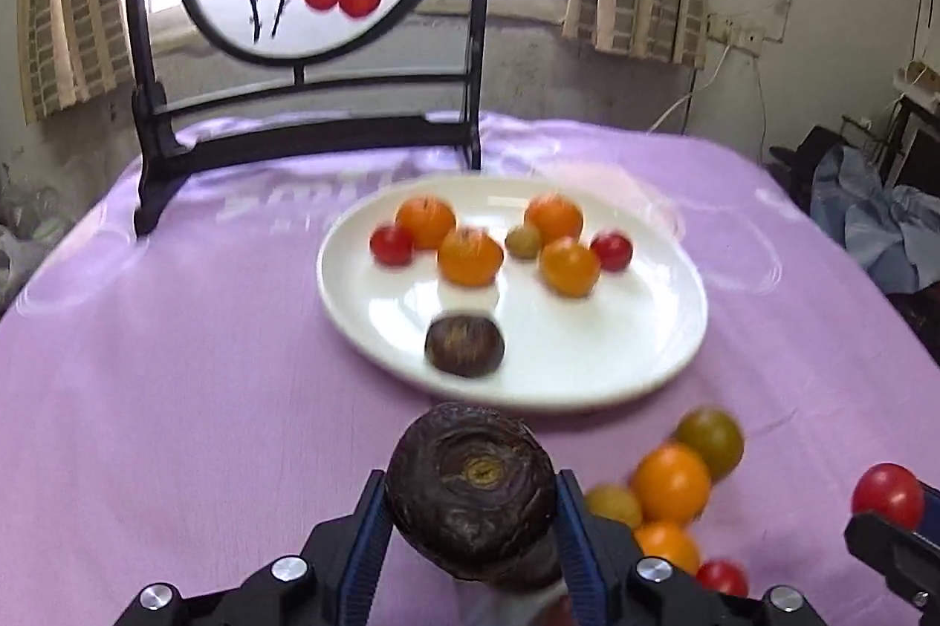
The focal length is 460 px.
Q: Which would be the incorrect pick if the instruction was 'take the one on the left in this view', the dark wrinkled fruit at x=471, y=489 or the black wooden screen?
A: the dark wrinkled fruit
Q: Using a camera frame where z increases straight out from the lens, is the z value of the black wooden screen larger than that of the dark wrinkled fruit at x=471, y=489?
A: yes
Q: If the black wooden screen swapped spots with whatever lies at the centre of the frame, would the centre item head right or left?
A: left
